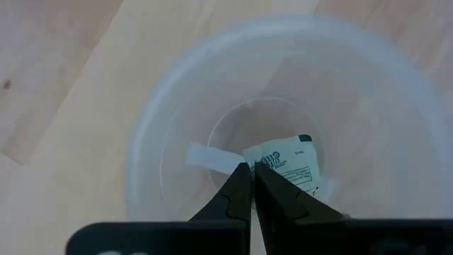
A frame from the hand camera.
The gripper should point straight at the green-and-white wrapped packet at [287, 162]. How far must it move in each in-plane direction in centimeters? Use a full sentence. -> The end effector points straight at the green-and-white wrapped packet at [287, 162] after shifting 1.9 centimeters to the right and 0.1 centimeters up.
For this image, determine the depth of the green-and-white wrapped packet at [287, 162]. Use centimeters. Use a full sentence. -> The green-and-white wrapped packet at [287, 162] has a depth from the camera of 11.3 centimeters.
